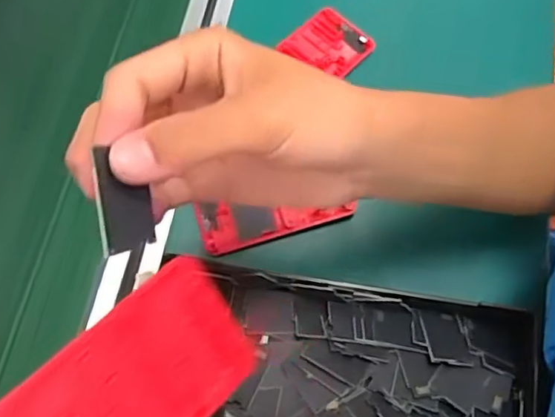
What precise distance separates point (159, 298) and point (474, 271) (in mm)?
314

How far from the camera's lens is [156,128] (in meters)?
0.22

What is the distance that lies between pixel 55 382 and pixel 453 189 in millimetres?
231

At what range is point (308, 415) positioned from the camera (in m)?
0.37

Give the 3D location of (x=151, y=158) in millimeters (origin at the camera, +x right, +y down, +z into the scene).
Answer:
(-47, -19, 219)

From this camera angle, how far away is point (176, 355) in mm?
233

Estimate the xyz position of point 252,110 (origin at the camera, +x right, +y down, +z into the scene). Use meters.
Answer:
(-0.010, -0.039, 0.229)

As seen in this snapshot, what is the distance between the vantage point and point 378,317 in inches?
15.41

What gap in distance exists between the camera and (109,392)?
212 millimetres

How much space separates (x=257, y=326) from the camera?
403 mm

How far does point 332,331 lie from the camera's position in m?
0.38

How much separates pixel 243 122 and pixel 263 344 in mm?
213

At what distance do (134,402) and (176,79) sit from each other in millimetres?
133

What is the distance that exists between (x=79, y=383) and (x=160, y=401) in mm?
35

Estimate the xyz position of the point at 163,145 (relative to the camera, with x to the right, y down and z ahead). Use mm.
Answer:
(-43, -24, 222)

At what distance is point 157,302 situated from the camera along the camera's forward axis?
0.23 metres

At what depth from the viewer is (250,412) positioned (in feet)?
1.24
